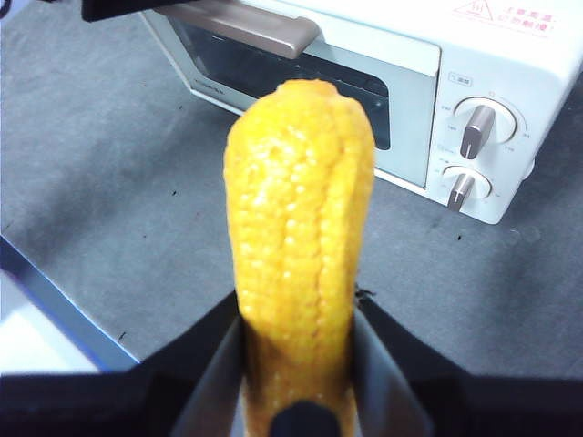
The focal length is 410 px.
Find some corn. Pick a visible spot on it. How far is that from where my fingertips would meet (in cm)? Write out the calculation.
Where the fingertips would meet: at (298, 296), depth: about 13.4 cm
Corn: at (299, 237), depth: about 9.2 cm
Forward = object depth - fingertip depth = 9.2 - 13.4 = -4.2 cm
Right of the fingertips: about 0.0 cm
Down from the fingertips: about -2.1 cm
Straight-line distance = sqrt(forward^2 + right^2 + down^2) = sqrt((-4.2)^2 + 0.0^2 + (-2.1)^2) = 4.7 cm
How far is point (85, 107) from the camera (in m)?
0.55
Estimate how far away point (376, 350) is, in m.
0.10
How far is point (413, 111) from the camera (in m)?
0.28
